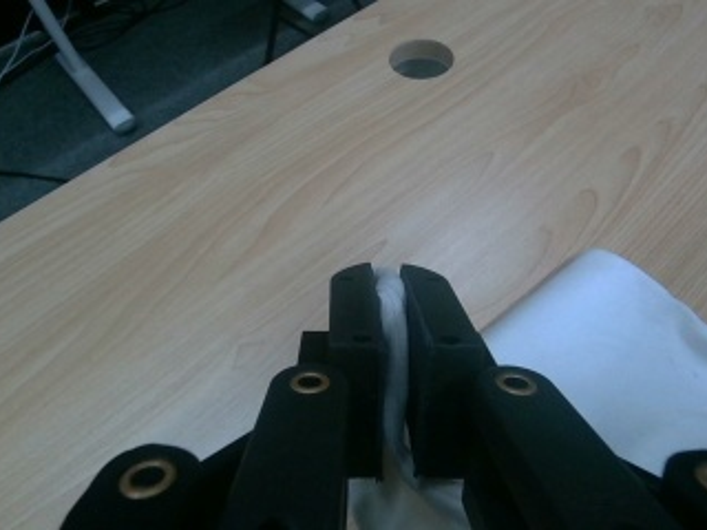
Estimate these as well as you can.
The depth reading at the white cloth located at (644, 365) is 21.7 cm.
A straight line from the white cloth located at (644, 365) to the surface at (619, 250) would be 8.0 cm long.
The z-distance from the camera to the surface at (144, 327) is 26.5 cm.
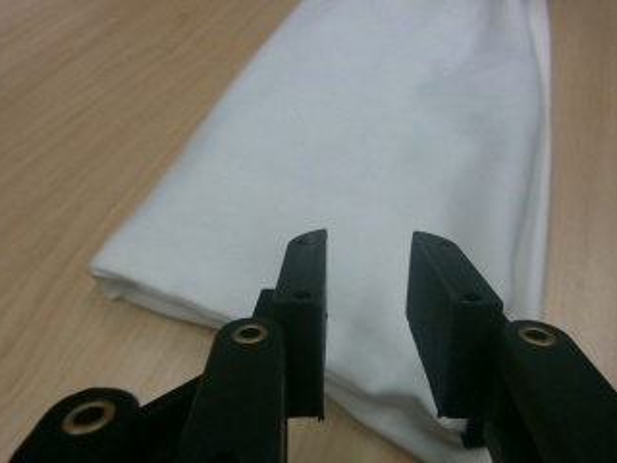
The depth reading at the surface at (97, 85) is 30.3 cm.
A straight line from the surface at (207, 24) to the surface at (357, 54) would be 17.2 cm long.
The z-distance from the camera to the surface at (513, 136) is 17.8 cm.
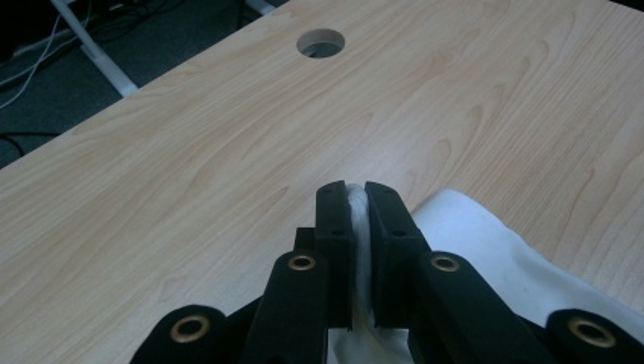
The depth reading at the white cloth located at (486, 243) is 19.2 cm.
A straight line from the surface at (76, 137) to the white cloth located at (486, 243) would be 33.6 cm long.
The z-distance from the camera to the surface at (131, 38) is 157.6 cm.
